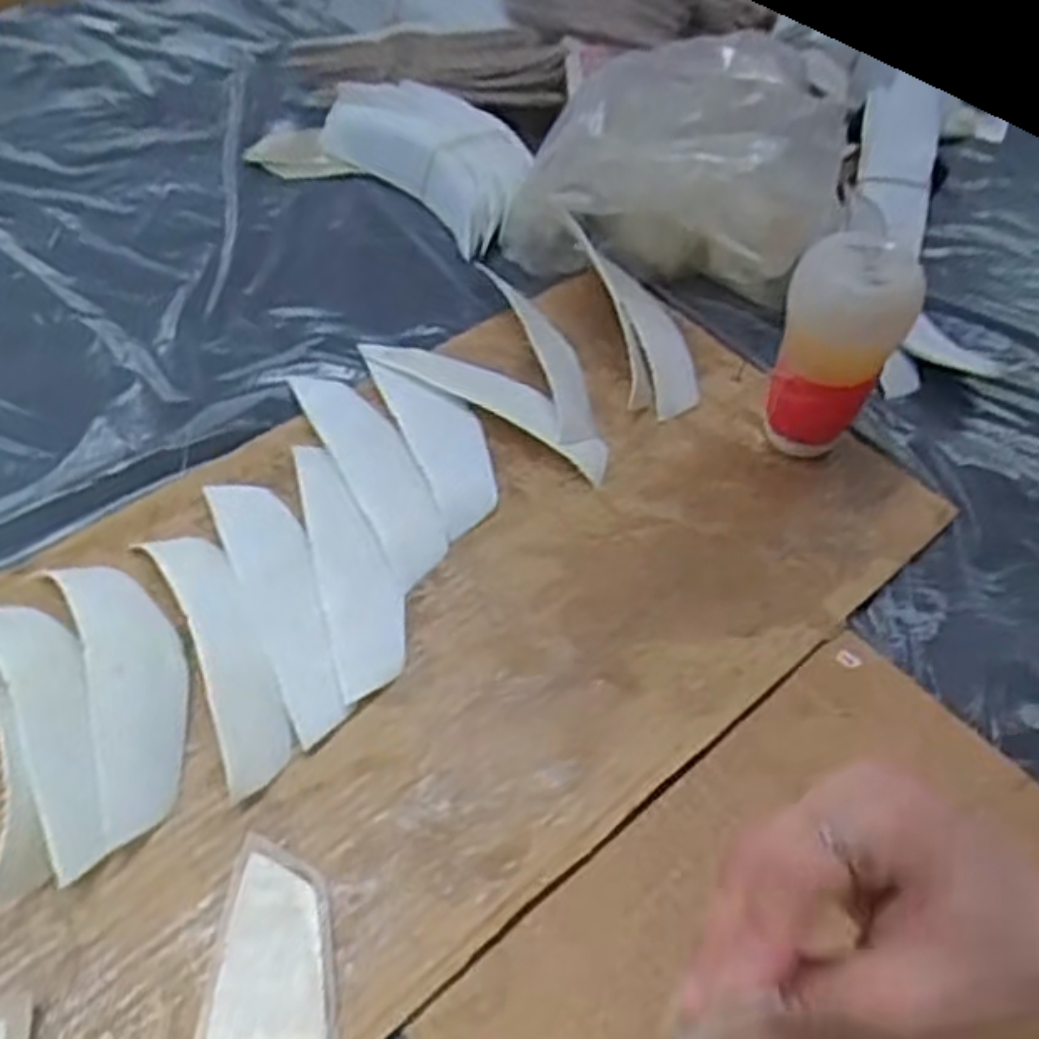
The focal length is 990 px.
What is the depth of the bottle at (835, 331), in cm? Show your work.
Opposite edges: (891, 240), (770, 441)
True size ≈ 13.1 cm
Size in pixels = sqrt((891 - 770)^2 + (441 - 240)^2) = 235 px
Distance from the camera = focal length * true size / size in pixels = 990 * 13.1 / 235 = 55.2 cm
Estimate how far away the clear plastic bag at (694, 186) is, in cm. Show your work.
Opposite edges: (505, 215), (843, 215)
True size ≈ 21.8 cm
Size in pixels = 843 - 505 = 338 px
Distance from the camera = focal length * true size / size in pixels = 990 * 21.8 / 338 = 63.9 cm
